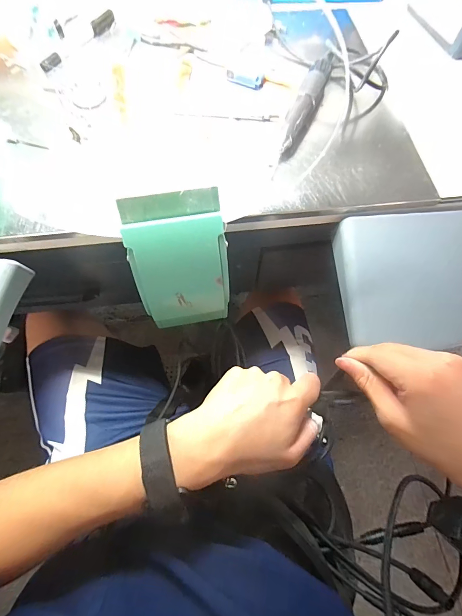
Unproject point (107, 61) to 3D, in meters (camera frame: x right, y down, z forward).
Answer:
(-0.155, -0.310, 0.392)

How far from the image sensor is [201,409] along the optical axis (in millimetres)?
270

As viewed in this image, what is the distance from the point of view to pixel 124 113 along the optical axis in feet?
1.16

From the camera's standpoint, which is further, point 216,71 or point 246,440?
point 216,71

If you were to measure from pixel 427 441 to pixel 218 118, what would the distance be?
379 mm

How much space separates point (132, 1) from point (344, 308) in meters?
0.51

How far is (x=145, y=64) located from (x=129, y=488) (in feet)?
1.55

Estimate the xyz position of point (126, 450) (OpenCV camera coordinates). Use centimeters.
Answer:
(-8.4, 11.4, 24.9)

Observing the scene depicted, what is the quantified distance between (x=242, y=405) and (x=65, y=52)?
48.0 centimetres

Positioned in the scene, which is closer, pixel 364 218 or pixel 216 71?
pixel 364 218

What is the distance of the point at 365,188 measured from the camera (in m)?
0.33

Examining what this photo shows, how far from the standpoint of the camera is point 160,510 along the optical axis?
0.23 metres

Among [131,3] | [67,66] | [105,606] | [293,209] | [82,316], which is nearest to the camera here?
[105,606]

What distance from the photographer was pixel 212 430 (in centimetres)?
25.5

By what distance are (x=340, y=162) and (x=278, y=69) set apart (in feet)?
0.55

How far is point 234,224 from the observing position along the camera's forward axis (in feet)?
1.03

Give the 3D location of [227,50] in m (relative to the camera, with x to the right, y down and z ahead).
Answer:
(-0.005, -0.342, 0.413)

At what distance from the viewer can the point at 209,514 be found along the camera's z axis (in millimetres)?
319

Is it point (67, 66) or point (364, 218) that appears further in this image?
point (67, 66)

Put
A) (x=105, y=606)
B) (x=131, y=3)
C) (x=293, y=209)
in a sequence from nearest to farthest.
(x=105, y=606) < (x=293, y=209) < (x=131, y=3)

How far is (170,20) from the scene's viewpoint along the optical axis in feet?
1.41

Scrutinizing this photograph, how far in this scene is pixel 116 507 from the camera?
0.23 meters

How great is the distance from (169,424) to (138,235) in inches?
6.13
